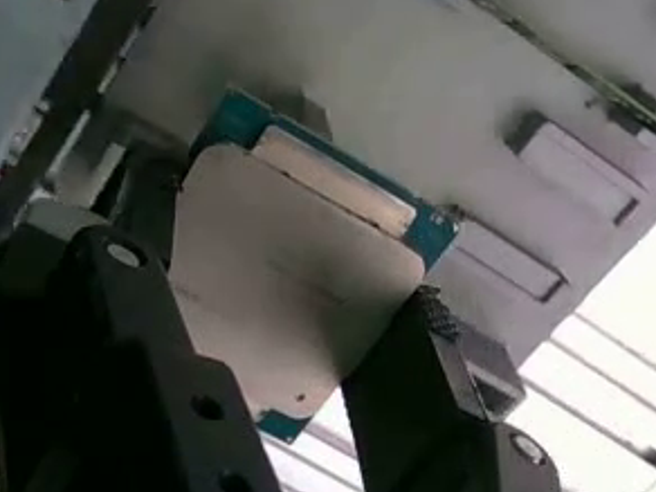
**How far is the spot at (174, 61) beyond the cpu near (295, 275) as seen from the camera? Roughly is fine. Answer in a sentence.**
It's 7 in deeper.

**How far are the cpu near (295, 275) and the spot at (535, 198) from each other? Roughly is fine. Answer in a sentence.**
That's roughly 9 in.

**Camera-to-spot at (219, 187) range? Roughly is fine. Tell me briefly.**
Depth: 6 in.

